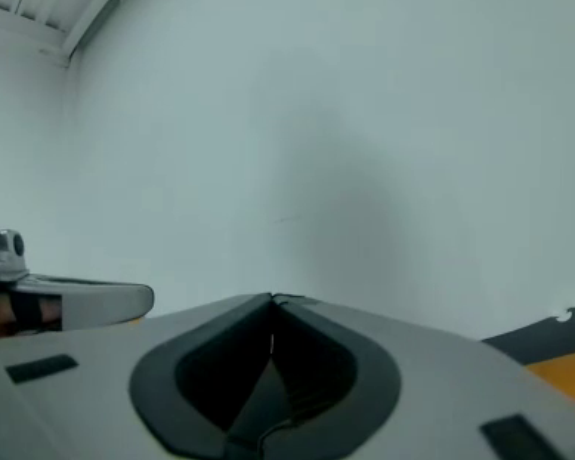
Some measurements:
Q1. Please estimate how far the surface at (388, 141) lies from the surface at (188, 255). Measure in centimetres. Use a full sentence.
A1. The vector from the surface at (388, 141) to the surface at (188, 255) has a length of 66.9 centimetres.

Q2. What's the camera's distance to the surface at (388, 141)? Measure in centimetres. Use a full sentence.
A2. The surface at (388, 141) appears at a camera distance of 43.9 centimetres.

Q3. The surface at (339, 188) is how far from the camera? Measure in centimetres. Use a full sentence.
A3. In camera coordinates, the surface at (339, 188) has a depth of 49.6 centimetres.

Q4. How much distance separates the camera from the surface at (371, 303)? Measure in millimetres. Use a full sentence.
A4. In camera coordinates, the surface at (371, 303) has a depth of 502 millimetres.

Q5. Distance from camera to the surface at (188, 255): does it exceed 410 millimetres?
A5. yep

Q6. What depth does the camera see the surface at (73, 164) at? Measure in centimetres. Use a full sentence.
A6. From where the picture was taken, the surface at (73, 164) is about 111.2 centimetres away.

